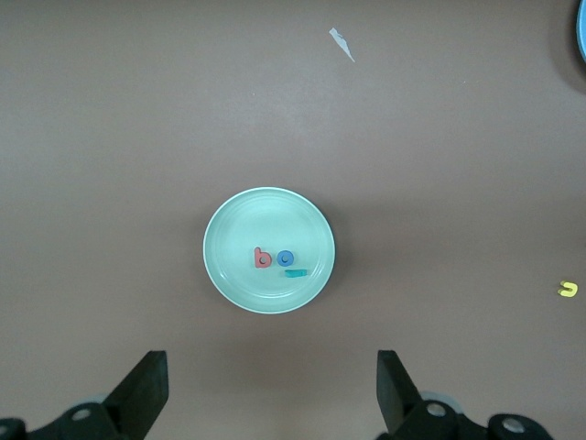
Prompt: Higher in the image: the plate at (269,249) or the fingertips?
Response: The plate at (269,249)

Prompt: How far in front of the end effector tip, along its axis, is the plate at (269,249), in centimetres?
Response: 39.0 cm

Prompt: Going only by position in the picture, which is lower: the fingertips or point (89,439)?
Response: Point (89,439)

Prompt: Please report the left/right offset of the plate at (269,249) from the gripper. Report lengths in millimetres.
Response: Left: 31 mm

